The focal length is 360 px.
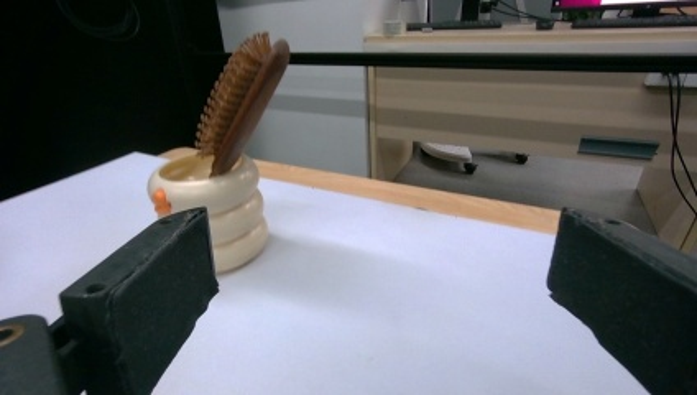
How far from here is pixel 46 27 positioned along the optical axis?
119.1cm

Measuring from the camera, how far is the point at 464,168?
1.953 meters

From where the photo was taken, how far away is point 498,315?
0.935ft

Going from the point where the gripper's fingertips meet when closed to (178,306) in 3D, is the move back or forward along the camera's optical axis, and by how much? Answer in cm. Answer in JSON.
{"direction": "back", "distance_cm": 3.5}

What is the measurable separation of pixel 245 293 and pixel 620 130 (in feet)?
4.456

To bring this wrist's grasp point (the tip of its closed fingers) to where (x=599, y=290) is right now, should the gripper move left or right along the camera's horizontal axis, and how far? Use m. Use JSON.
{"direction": "right", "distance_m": 0.046}

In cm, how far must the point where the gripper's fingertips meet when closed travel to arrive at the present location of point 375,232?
29.1

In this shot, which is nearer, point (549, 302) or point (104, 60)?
point (549, 302)

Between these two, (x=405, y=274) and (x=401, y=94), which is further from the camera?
(x=401, y=94)

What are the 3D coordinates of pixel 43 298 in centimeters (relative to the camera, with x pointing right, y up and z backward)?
(-28.2, -9.4, -33.0)

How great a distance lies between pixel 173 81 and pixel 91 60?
286 mm

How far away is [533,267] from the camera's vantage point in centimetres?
33.3

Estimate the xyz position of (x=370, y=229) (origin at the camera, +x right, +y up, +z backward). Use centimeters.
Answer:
(2.6, -3.7, -40.8)

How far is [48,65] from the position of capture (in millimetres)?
1212

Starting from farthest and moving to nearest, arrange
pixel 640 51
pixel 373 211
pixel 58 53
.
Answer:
1. pixel 58 53
2. pixel 640 51
3. pixel 373 211

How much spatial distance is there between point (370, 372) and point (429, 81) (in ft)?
4.327

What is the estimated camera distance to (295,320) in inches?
11.52

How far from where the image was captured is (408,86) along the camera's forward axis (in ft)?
4.724

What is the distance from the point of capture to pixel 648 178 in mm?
1525

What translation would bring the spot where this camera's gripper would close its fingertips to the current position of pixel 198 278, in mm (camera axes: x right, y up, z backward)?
(-45, -13, 27)

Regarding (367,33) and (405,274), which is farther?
(367,33)

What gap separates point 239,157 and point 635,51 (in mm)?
1212

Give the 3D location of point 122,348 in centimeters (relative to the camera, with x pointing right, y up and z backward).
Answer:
(-3.8, -2.6, -6.0)

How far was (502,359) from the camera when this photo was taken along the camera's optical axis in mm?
249

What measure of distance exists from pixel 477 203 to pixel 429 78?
102.2 cm

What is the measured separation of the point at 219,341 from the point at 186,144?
1.553m

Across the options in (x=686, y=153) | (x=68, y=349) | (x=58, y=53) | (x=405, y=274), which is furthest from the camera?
(x=58, y=53)
